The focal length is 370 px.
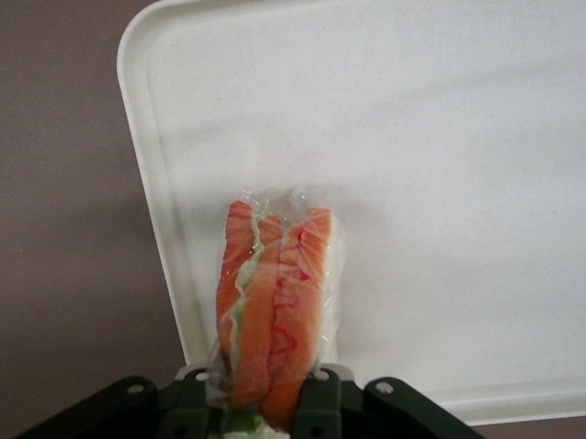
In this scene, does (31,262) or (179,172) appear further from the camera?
(31,262)

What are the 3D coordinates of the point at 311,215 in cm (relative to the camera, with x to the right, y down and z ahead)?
(0.8, -0.2, 16.5)

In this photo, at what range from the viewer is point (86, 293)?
241mm

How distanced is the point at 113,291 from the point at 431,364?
20.9cm

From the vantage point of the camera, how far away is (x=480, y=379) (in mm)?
234

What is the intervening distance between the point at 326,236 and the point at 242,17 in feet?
0.424

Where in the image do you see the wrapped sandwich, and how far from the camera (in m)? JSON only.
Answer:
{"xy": [273, 310], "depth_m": 0.123}

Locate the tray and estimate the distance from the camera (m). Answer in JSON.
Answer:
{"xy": [453, 136], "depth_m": 0.206}

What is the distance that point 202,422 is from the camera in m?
0.089

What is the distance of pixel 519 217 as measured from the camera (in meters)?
0.213

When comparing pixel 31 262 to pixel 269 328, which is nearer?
pixel 269 328

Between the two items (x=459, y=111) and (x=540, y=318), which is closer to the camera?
(x=459, y=111)

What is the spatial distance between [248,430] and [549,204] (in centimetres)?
20.3

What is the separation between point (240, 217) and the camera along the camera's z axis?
16.4 centimetres

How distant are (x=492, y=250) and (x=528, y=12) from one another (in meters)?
0.128

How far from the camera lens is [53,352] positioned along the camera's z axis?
0.825 feet

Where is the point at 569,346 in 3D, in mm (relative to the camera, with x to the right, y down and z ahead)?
(174, 80, 227)

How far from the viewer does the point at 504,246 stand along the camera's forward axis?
21.7cm

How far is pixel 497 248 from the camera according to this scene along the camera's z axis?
217 millimetres
